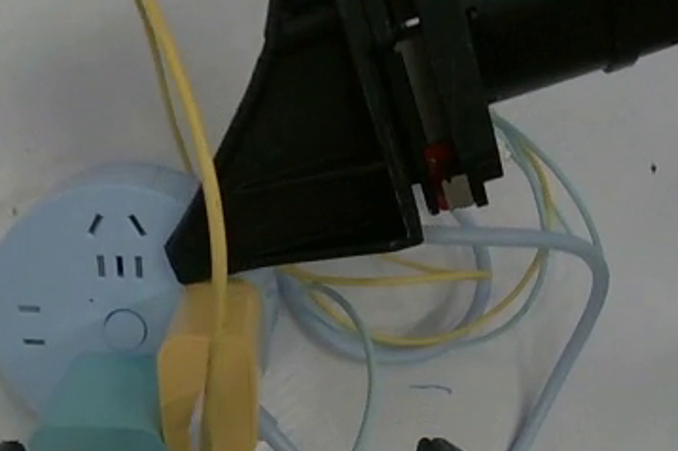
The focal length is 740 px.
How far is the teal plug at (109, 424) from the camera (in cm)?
21.5
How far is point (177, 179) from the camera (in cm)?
23.9
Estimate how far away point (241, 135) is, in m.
0.205
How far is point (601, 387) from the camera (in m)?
0.405
